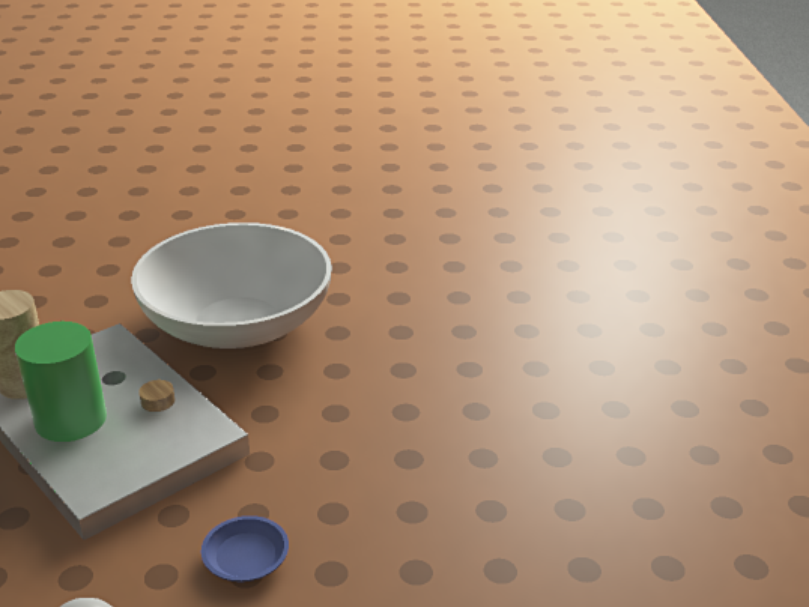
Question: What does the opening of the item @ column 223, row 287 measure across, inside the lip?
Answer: 14.6 centimetres.

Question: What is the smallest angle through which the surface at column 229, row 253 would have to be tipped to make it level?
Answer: 53 deg.

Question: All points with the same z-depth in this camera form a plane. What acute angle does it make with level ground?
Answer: 57 deg.

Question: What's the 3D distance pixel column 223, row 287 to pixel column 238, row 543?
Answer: 28.6 centimetres.

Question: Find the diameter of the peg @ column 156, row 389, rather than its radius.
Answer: 2.3 centimetres.

